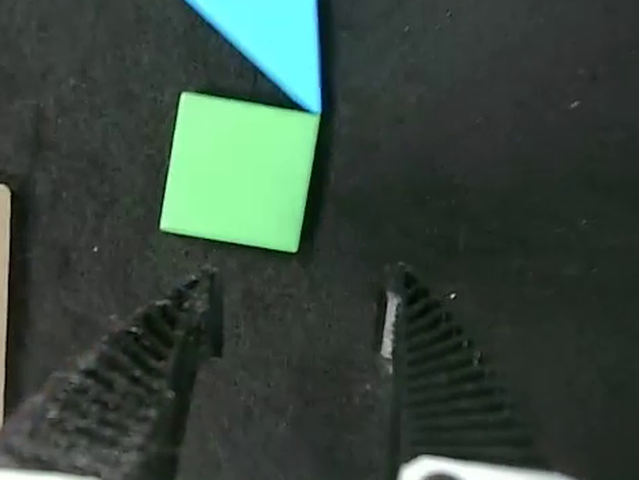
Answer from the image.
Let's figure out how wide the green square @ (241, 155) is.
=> The green square @ (241, 155): about 1.4 in.
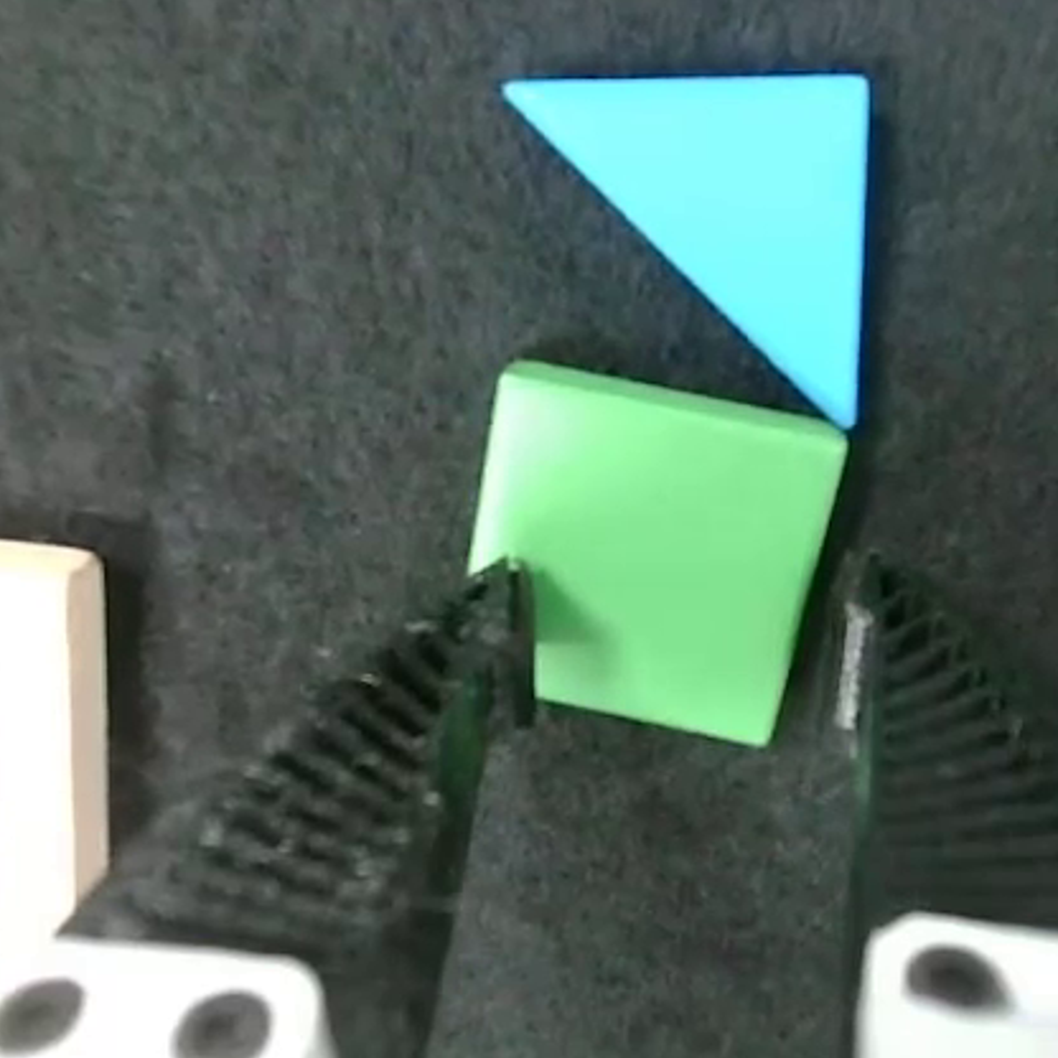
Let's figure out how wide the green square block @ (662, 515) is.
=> The green square block @ (662, 515): about 1.4 in.
